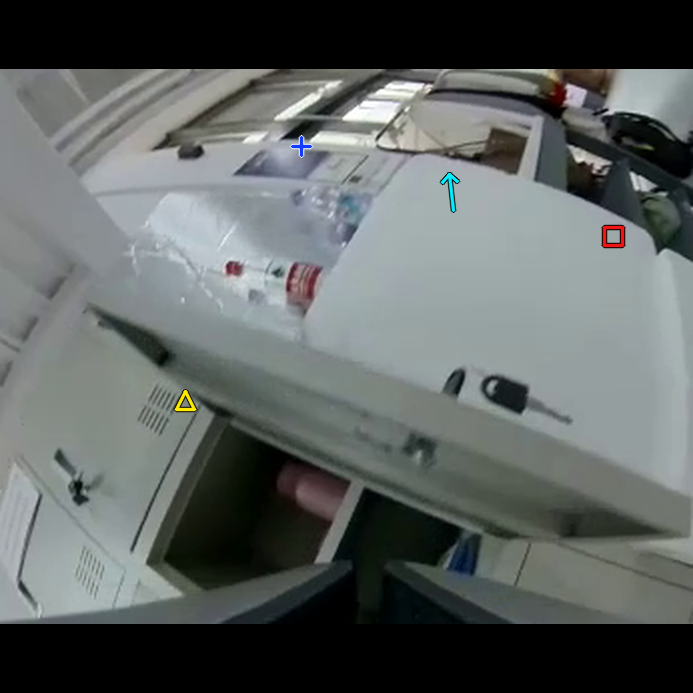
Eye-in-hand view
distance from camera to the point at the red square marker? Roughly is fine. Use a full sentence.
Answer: The range from the camera to the point at the red square marker is 41 cm.
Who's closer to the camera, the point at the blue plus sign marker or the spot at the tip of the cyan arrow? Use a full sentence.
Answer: Of the point at the blue plus sign marker and the spot at the tip of the cyan arrow, the shallower in depth is the spot at the tip of the cyan arrow.
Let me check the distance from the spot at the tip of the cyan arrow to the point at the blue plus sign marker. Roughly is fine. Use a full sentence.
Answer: The actual distance between the spot at the tip of the cyan arrow and the point at the blue plus sign marker is close to 153 cm.
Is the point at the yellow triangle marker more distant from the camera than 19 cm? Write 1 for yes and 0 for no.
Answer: 1
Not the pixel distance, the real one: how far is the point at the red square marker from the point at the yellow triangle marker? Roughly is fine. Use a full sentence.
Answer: The real-world distance between the point at the red square marker and the point at the yellow triangle marker is approximately 74 cm.
